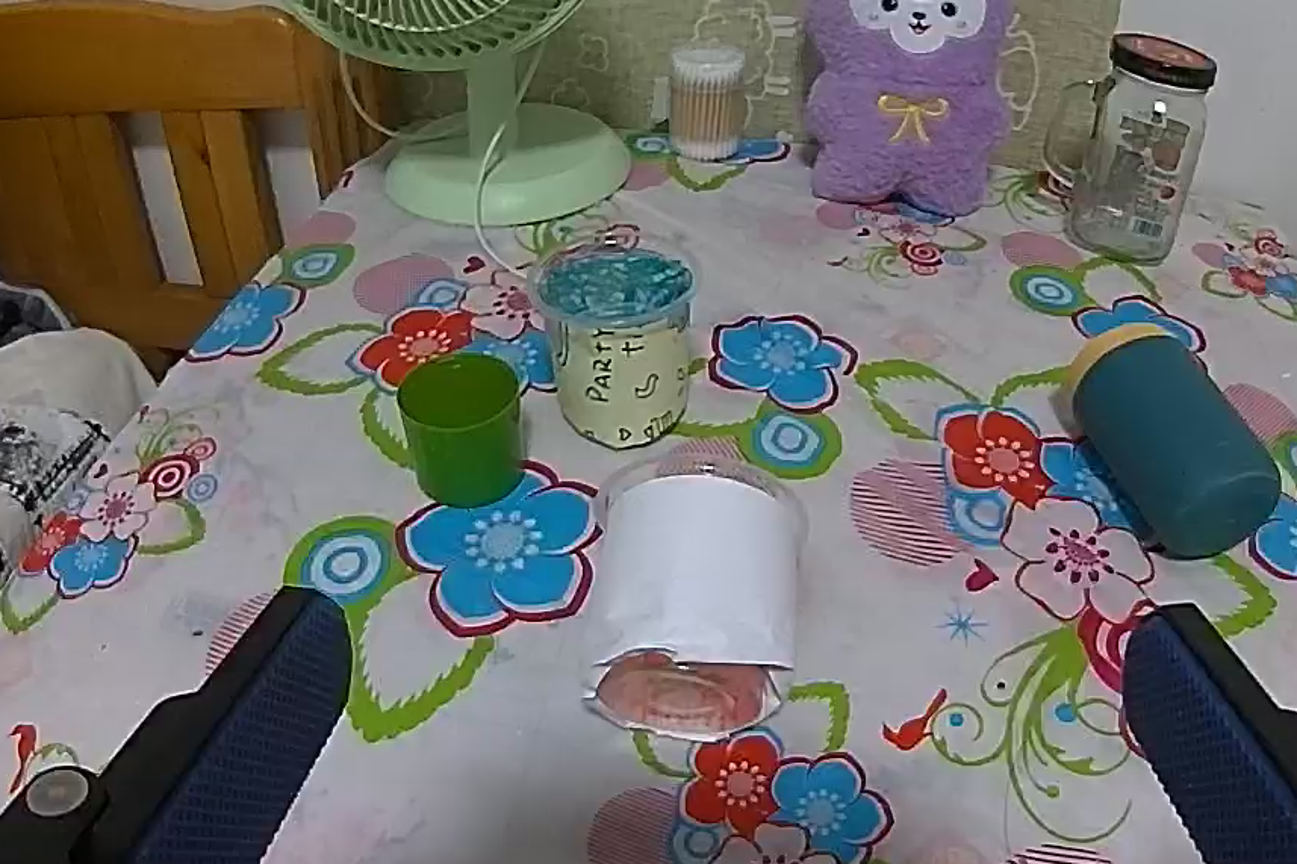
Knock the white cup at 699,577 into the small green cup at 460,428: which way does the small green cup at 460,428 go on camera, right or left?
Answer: left
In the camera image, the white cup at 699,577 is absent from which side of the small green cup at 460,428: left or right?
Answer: left
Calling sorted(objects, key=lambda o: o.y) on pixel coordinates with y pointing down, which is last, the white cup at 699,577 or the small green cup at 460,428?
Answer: the white cup
